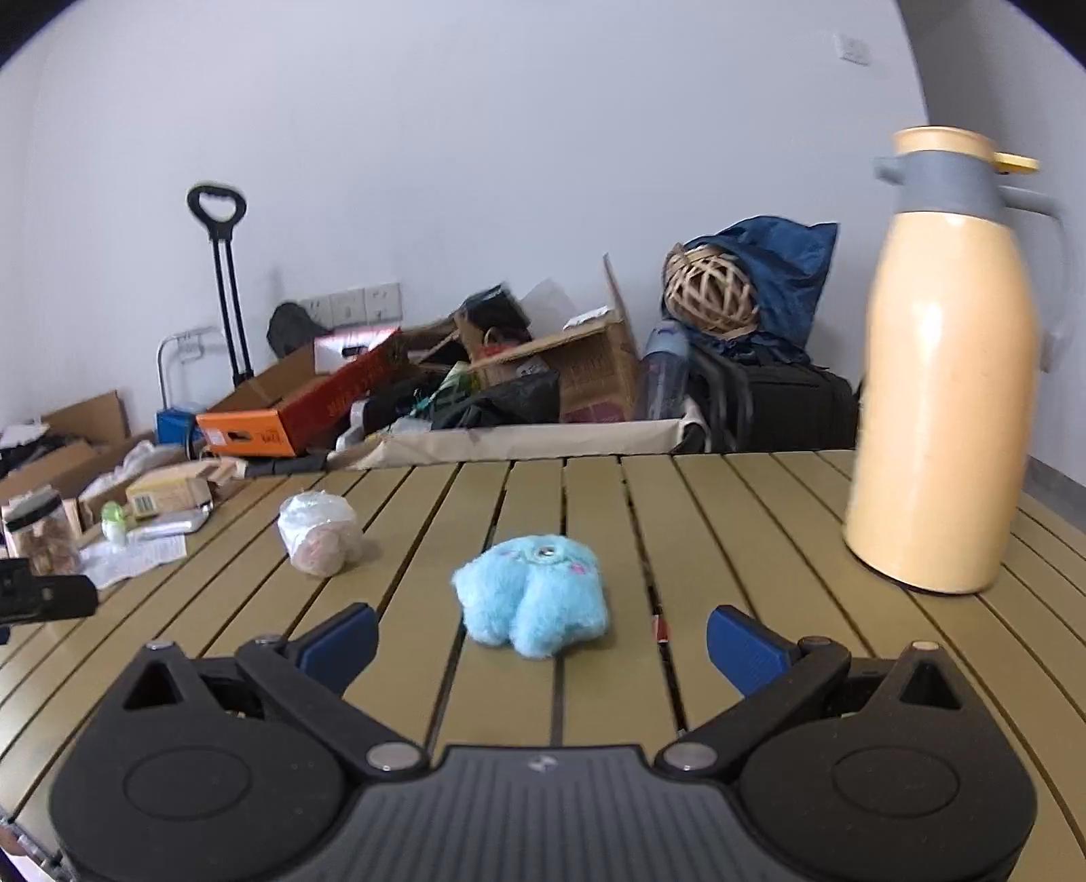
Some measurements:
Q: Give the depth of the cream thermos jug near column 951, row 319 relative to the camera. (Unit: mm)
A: ~218mm
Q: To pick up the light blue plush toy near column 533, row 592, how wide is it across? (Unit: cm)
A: ~8.2cm
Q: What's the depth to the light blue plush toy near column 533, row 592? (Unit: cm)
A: ~27.8cm
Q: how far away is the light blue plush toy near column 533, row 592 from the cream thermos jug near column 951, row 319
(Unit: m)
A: ~0.304m
